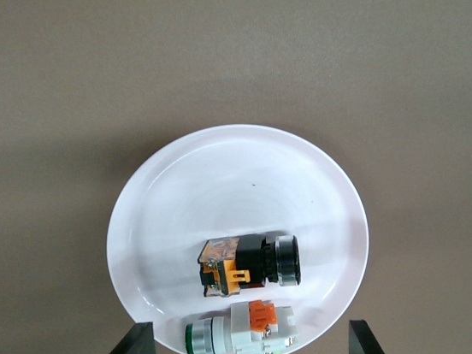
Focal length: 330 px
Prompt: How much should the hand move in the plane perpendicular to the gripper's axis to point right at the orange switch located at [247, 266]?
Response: 0.005 m left / 0.014 m up.

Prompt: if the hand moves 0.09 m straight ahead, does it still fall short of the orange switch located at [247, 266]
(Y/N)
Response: N.

